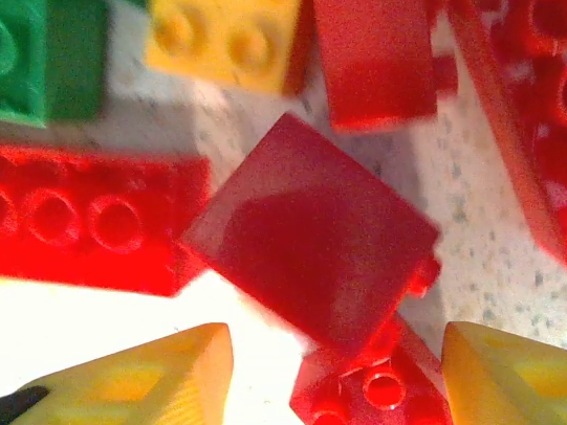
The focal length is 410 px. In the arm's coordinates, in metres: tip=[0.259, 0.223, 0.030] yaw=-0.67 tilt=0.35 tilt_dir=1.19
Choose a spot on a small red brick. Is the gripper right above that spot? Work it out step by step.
Small red brick: pixel (371, 401)
Where the gripper would land: (343, 308)
Error right in the picture: about 0.008 m
Error up in the picture: about -0.015 m
Picture right, in the arm's axes = (cos(yaw), sin(yaw)) = (cos(-0.67), sin(-0.67)) = (0.784, -0.621)
Picture up, in the arm's axes = (-sin(yaw), cos(yaw)) = (0.621, 0.784)
Move = error right * picture right + error up * picture up = 0.008 * (0.784, -0.621) + (-0.015) * (0.621, 0.784) = (-0.003, -0.017) m
New position = tip + move = (0.259, 0.223) + (-0.003, -0.017) = (0.256, 0.206) m
Distance to move = sqrt((-0.003)^2 + (-0.017)^2) = 0.017 m
Lined up (within 0.02 m)? 0.017 < 0.02, so yes
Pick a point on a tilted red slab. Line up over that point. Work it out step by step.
Tilted red slab: pixel (313, 240)
Where the gripper would land: (343, 308)
Error right in the picture: about -0.002 m
Error up in the picture: about 0.028 m
Picture right, in the arm's axes = (cos(yaw), sin(yaw)) = (cos(-0.67), sin(-0.67)) = (0.784, -0.621)
Picture up, in the arm's axes = (-sin(yaw), cos(yaw)) = (0.621, 0.784)
Move = error right * picture right + error up * picture up = -0.002 * (0.784, -0.621) + 0.028 * (0.621, 0.784) = (0.016, 0.023) m
New position = tip + move = (0.259, 0.223) + (0.016, 0.023) = (0.275, 0.246) m
Distance to move = sqrt(0.016^2 + 0.023^2) = 0.028 m
Already lined up (within 0.02 m)? 0.028 >= 0.02, so no
